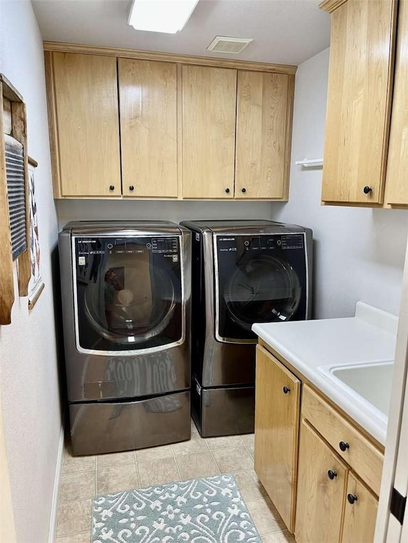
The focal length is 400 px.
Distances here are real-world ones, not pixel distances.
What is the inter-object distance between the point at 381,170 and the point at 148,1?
126 centimetres

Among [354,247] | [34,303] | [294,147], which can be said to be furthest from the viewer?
[294,147]

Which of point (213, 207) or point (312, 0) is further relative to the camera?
point (213, 207)

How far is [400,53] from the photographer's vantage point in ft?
4.80

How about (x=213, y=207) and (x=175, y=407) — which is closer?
(x=175, y=407)

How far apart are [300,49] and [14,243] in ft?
7.19

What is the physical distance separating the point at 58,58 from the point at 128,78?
42 centimetres

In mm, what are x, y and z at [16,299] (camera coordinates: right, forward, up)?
(-577, 1236, -86)

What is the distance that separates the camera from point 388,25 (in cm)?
149

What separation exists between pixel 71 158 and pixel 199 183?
855 millimetres

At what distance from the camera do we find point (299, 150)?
2.80m

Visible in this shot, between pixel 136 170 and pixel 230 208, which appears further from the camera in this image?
pixel 230 208

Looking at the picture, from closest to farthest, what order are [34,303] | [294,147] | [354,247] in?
[34,303] < [354,247] < [294,147]

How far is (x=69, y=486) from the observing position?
2.21m

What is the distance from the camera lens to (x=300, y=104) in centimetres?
277

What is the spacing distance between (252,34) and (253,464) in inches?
97.3

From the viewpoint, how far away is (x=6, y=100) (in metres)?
1.06

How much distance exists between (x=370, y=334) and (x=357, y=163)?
0.82m

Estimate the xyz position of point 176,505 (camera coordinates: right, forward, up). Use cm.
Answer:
(-14, 207, -121)

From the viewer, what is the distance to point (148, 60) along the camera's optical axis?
8.36 ft

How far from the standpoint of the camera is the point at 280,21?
2074mm

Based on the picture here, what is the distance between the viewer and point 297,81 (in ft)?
9.18

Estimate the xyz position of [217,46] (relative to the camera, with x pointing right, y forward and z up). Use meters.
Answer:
(0.08, 2.40, 1.34)
